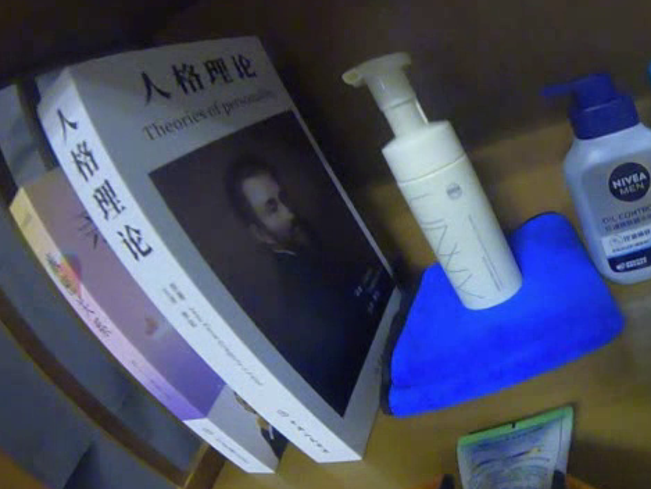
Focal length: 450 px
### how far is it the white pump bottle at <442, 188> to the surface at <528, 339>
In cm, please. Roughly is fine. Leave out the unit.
10

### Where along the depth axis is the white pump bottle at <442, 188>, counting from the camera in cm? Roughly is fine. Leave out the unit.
23

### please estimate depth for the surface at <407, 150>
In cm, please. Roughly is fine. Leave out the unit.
23

